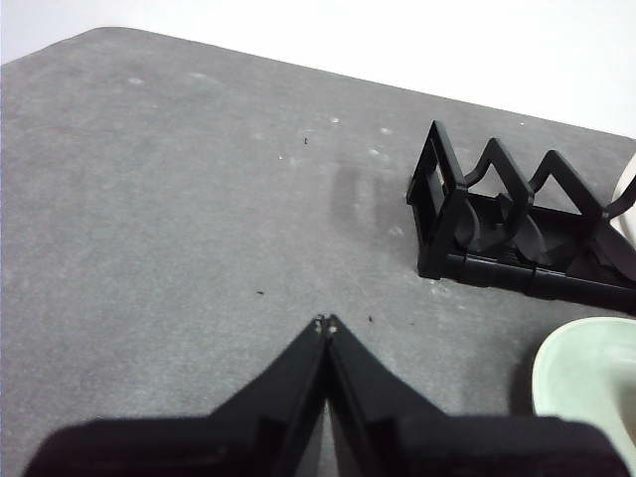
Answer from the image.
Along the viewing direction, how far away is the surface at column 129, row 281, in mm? The surface at column 129, row 281 sits about 274mm away.
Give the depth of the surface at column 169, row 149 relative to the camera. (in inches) It's roughly 16.2in from the lens.
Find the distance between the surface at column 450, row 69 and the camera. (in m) It's roughly 0.692m from the lens.
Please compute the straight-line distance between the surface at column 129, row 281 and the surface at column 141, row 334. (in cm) Roughly 4.3cm.
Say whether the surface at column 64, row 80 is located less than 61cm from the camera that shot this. Yes.
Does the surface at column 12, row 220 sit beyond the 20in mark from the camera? No.
